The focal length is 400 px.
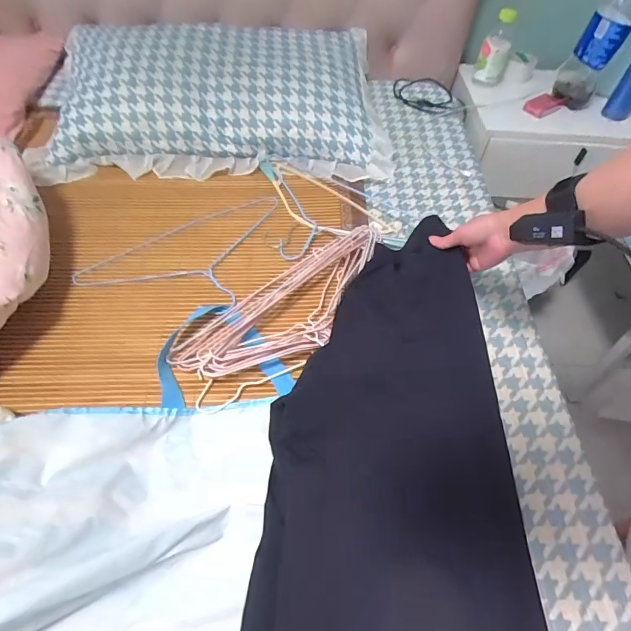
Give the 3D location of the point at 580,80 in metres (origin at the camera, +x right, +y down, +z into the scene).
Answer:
(0.705, -0.627, 1.062)

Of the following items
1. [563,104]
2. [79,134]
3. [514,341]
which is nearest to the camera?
[514,341]

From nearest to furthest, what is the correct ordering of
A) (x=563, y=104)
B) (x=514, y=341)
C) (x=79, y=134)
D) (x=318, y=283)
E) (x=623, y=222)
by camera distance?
(x=623, y=222) → (x=514, y=341) → (x=318, y=283) → (x=79, y=134) → (x=563, y=104)

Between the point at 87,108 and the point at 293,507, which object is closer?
the point at 293,507

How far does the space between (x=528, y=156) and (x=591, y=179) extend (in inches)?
27.51

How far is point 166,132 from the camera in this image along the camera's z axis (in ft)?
2.792

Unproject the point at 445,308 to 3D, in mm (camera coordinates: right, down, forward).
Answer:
(190, -10, 581)

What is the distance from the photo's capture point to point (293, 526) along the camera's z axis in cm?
46.4

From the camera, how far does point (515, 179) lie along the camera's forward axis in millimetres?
1026

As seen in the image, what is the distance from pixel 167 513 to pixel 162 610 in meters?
0.091

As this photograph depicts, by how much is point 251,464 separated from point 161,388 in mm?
176

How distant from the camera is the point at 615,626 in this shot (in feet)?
1.363

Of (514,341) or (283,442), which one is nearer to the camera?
(283,442)

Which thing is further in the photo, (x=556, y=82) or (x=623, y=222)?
(x=556, y=82)

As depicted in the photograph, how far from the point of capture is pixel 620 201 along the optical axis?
0.365 meters

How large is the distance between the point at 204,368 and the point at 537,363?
49.9cm

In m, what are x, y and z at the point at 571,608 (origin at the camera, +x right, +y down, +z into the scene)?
(0.275, 0.313, 0.427)

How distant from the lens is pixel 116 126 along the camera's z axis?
839 millimetres

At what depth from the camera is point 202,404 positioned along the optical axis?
0.566m

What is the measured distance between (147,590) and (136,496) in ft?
0.315

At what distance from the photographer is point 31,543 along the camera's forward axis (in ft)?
1.200

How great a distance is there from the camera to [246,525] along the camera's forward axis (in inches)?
18.14

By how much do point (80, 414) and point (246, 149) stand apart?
0.647 meters
